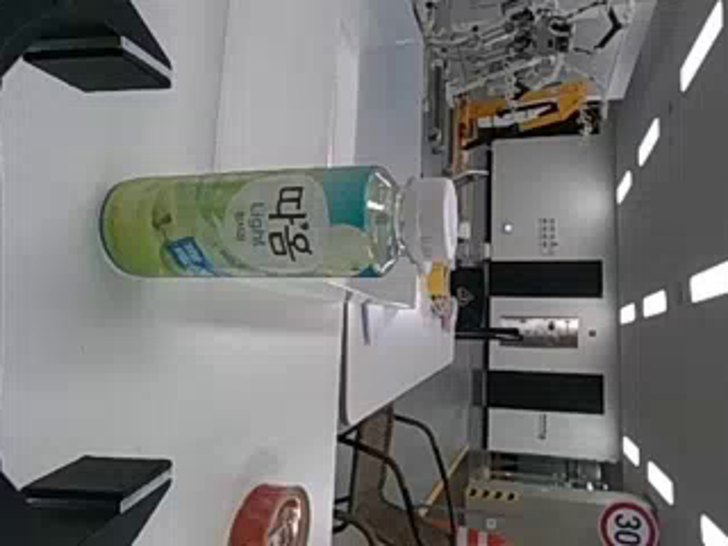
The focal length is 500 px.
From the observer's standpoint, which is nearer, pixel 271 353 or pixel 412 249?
pixel 412 249

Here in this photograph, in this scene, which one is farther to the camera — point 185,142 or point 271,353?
point 271,353

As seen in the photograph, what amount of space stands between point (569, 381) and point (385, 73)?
7532mm

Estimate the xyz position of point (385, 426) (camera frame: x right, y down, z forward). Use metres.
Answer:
(0.095, 0.634, 2.039)

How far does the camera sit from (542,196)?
25.129 ft

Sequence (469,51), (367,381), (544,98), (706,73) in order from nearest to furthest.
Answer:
1. (367,381)
2. (469,51)
3. (706,73)
4. (544,98)

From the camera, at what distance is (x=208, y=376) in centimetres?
35.2

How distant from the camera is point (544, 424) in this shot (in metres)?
7.12

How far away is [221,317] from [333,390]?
0.23m

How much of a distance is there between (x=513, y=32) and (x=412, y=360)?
3295mm

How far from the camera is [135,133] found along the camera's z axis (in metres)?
0.29

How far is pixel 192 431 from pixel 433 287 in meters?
1.24

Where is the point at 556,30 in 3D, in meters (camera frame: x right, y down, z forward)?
(1.419, -1.788, 3.492)

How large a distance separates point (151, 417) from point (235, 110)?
20.9cm

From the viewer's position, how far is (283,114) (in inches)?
13.35

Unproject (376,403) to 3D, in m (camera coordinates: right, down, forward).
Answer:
(0.029, 0.275, 1.040)

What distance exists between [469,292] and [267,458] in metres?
1.57

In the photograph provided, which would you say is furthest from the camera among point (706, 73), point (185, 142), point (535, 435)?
point (535, 435)

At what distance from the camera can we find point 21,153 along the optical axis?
228 mm

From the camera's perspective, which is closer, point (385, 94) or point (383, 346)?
point (385, 94)

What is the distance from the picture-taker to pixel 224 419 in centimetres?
36.9

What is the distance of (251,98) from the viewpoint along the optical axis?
352 mm

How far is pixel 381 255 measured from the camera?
22.9cm
